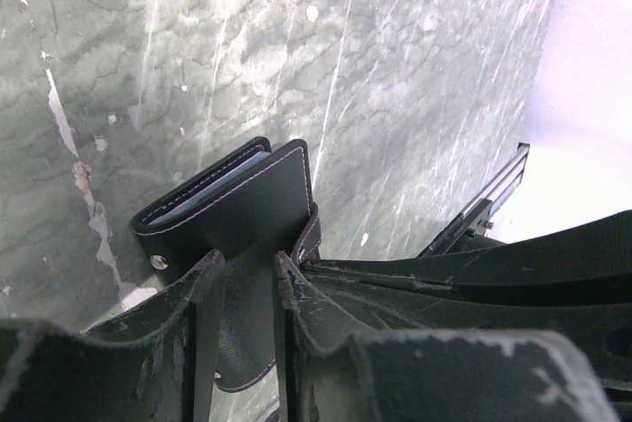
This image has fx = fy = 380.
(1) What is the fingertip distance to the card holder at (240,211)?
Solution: Something like 0.7 in.
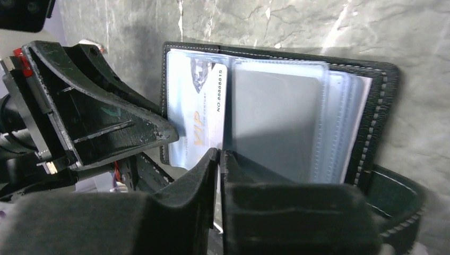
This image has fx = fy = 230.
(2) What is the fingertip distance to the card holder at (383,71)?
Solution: Something like 3.9 in.
